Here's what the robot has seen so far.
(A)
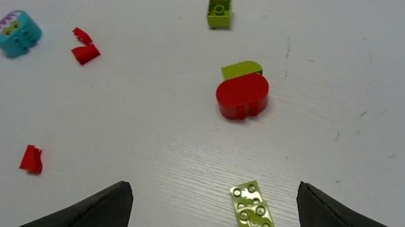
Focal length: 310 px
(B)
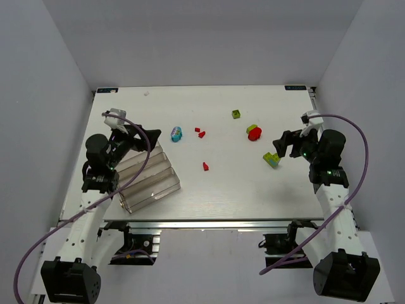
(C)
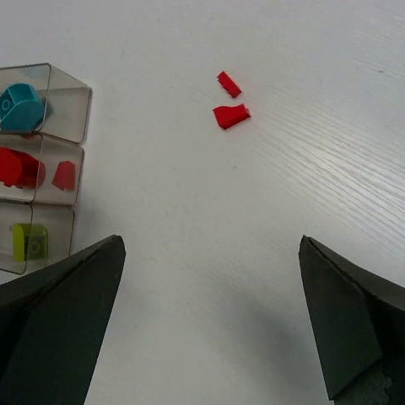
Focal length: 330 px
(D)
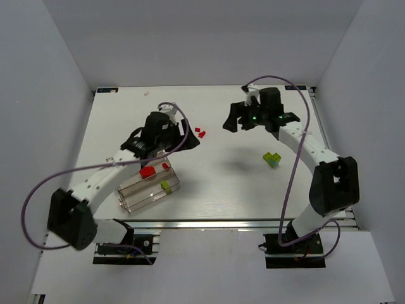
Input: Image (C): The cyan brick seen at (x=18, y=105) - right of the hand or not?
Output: Nope.
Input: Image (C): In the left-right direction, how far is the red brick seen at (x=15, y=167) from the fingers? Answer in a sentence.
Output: Seen from the wrist camera, the red brick seen at (x=15, y=167) is offset from the fingertips by 25.9 centimeters left.
